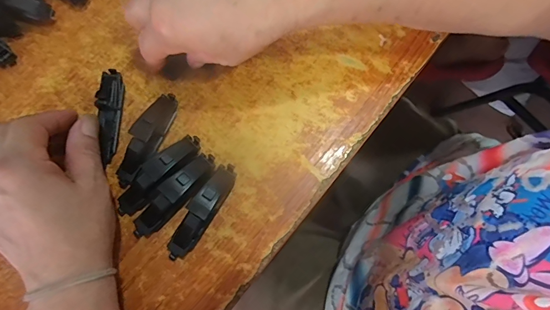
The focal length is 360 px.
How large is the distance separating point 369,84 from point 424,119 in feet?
0.655

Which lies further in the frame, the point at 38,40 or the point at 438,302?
the point at 38,40

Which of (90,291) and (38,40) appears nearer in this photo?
(90,291)

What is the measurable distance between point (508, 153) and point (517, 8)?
10.2 cm

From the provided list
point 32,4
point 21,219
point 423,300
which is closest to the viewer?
point 21,219

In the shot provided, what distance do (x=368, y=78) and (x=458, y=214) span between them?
0.134m

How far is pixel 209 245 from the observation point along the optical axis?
28.5cm

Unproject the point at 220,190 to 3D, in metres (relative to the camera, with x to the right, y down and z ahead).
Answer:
(-0.042, 0.027, 0.279)

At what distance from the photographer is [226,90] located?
31.7 centimetres

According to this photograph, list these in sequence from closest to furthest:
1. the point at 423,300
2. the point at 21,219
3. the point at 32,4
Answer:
the point at 21,219
the point at 423,300
the point at 32,4

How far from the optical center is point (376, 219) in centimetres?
40.1

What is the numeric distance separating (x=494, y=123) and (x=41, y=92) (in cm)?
99.9

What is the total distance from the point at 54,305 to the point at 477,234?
0.264m

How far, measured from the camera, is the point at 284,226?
0.947 ft

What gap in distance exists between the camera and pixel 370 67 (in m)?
0.320

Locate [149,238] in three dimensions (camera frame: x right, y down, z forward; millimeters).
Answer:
(-99, 66, 285)

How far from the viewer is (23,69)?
323 mm

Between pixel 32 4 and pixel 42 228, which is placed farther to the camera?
pixel 32 4

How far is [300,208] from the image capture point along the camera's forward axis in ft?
0.959

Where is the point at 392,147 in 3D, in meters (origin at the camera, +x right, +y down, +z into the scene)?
(0.151, -0.010, 0.465)

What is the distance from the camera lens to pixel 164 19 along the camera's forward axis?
0.230m

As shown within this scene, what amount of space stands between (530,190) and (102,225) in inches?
10.50

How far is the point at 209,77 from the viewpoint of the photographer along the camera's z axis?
319mm
